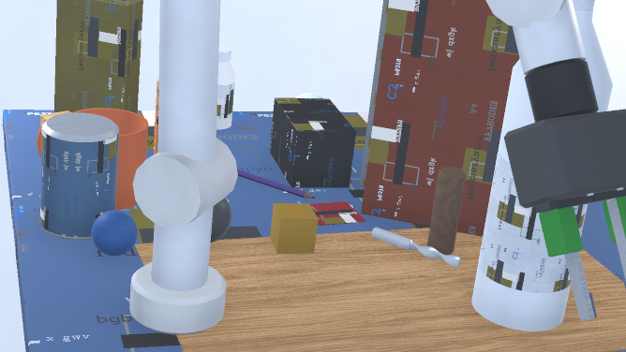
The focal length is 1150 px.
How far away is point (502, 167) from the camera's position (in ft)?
3.36

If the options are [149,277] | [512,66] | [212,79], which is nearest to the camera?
[212,79]

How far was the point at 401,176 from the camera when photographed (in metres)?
1.24

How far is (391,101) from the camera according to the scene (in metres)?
1.21

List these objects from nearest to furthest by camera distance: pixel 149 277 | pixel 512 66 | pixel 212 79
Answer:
pixel 212 79
pixel 149 277
pixel 512 66

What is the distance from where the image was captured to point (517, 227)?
3.352 ft

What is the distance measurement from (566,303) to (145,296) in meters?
0.39

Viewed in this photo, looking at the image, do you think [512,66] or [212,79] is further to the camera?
[512,66]

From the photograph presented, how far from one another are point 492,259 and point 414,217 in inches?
8.29

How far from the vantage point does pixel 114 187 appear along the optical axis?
3.741ft

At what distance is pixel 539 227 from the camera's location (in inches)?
39.96

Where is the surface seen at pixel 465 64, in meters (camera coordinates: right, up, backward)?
(0.157, 0.115, -1.179)

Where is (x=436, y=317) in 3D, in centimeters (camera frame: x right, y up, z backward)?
(11.4, -13.1, -105.9)

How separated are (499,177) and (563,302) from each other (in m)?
0.14

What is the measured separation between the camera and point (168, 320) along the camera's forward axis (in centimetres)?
97.3

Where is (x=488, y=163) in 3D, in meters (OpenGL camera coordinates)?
(0.186, 0.013, -1.210)

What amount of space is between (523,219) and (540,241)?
25 millimetres

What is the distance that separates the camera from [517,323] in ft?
3.45

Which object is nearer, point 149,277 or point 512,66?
point 149,277

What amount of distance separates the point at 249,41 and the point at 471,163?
571 mm

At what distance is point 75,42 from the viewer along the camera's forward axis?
4.460 feet

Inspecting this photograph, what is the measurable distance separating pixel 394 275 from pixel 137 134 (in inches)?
11.97
